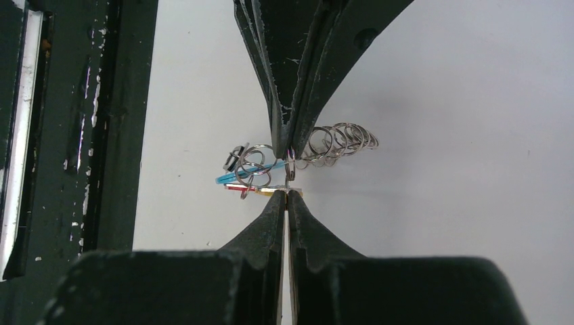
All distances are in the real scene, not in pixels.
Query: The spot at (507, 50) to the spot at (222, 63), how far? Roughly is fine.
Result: 0.41 metres
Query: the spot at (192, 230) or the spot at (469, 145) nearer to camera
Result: The spot at (192, 230)
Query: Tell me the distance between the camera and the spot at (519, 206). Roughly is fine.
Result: 0.42 metres
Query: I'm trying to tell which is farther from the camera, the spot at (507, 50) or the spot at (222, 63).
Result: The spot at (507, 50)
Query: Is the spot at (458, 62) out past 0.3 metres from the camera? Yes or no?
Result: Yes
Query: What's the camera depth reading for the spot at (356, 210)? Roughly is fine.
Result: 0.34 metres
